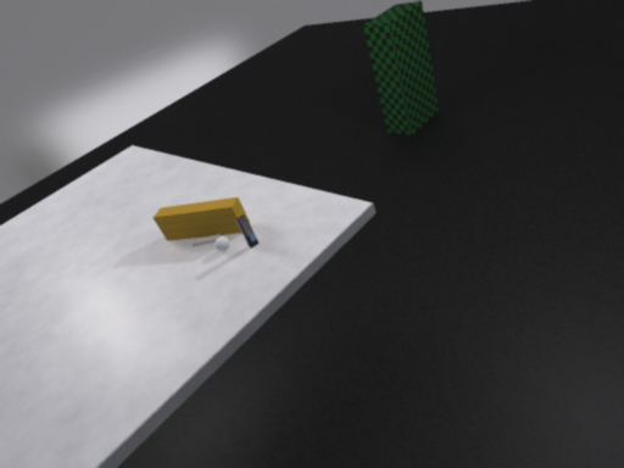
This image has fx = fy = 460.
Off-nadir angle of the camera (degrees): 55
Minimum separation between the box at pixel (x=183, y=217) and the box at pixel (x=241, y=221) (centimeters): 5.2
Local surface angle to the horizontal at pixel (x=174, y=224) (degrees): 90
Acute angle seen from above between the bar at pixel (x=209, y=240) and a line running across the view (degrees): 5
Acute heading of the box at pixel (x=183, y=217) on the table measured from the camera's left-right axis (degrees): 14
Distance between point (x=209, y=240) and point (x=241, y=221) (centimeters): 13.8
